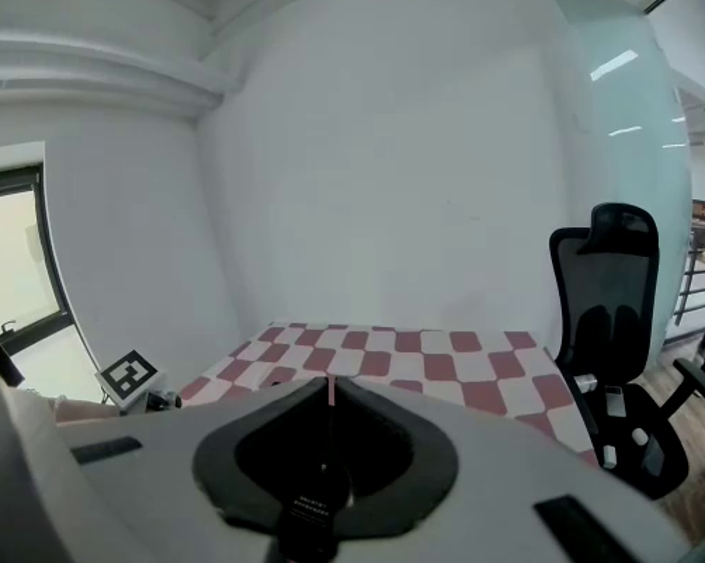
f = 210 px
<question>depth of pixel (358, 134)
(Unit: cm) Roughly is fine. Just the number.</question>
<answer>90</answer>
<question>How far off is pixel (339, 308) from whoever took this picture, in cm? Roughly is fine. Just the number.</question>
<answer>129</answer>
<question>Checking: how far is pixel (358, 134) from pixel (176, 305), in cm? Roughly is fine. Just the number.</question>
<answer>149</answer>
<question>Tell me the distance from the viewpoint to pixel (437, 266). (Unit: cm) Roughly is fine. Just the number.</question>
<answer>103</answer>
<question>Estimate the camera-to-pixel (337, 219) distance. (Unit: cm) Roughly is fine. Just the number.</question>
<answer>109</answer>
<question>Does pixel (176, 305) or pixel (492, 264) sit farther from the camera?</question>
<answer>pixel (176, 305)</answer>
